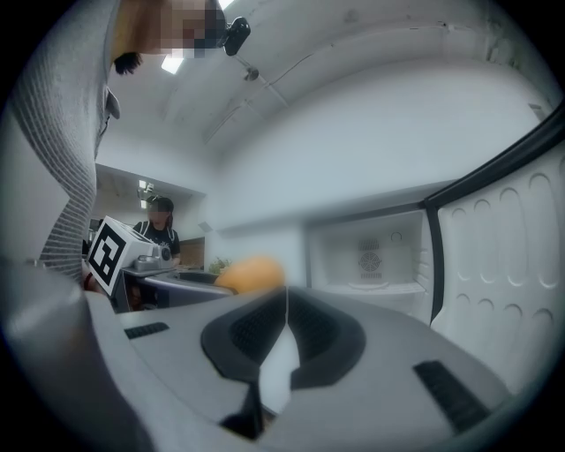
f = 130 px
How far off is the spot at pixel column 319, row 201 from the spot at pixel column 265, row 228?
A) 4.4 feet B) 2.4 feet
B)

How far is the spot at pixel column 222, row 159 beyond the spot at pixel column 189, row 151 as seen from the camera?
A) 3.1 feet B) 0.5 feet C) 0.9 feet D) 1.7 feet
D)

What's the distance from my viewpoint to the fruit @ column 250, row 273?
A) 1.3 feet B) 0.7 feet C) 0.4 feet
C)

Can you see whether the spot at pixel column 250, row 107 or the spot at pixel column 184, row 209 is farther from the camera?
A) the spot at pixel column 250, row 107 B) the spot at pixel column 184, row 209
B)

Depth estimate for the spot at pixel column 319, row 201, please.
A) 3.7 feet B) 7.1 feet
A)

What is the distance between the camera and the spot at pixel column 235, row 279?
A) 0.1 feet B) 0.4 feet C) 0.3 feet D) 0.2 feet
B)

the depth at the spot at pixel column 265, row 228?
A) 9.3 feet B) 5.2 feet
B)

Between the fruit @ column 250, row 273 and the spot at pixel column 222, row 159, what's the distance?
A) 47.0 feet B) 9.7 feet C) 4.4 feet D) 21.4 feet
B)

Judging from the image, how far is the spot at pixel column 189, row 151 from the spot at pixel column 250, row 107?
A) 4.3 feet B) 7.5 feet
A)

